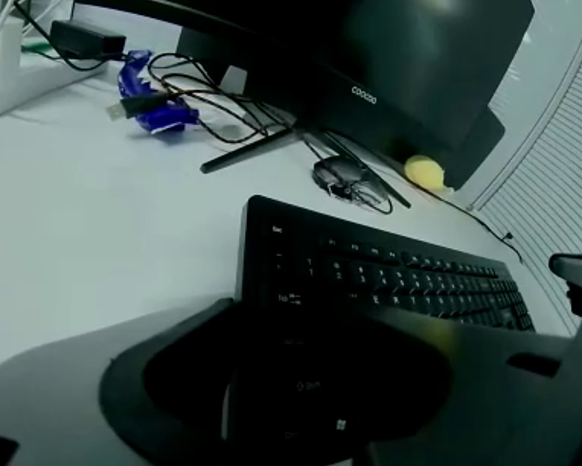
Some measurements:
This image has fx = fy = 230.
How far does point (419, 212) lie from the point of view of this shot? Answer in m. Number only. 0.38
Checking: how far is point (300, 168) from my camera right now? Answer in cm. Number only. 27
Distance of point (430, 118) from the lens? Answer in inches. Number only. 12
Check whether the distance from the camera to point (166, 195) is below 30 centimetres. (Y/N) Y
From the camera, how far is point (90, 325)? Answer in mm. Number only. 81
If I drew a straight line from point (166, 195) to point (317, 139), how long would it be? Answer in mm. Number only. 265
